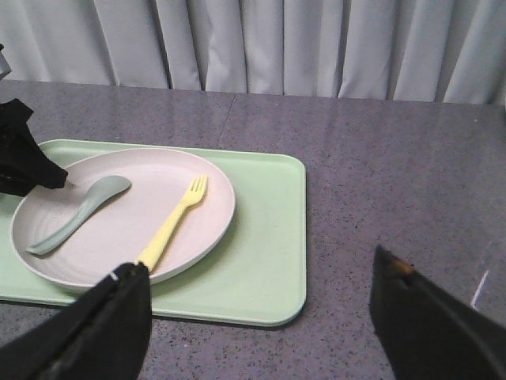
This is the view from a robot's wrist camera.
1. the fork or the plate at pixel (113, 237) closer to fingers
The fork
2. How far laterally do the gripper fingers have to travel to be aligned with the grey-green spoon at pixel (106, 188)? Round it.
Left by 18 centimeters
3. Is the green tray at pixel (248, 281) less than 20 centimeters from where the fingers end? Reply YES or NO.
NO
